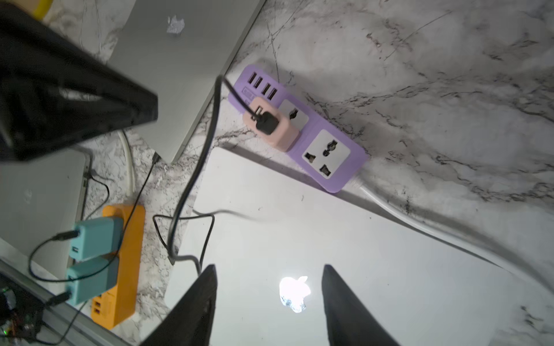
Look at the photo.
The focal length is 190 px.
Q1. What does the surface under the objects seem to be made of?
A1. Marble, or something patterned like it.

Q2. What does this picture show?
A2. It shows a marble-patterned surface seen from above, with closed laptops, a purple power strip, an orange power strip and several plugged-in chargers and cables.

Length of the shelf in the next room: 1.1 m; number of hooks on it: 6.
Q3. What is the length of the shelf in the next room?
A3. The shelf in the next room is 1.1 m long.

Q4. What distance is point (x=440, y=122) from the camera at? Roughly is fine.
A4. 19 cm.

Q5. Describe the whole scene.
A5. Closed laptops lie on a grey and white marble-patterned surface, with a purple power strip among them holding a pink plug and a dark cable. On the left, an orange power strip has two light blue adapters plugged into it. Dark, blurry gripper parts reach in from the left and bottom edges.

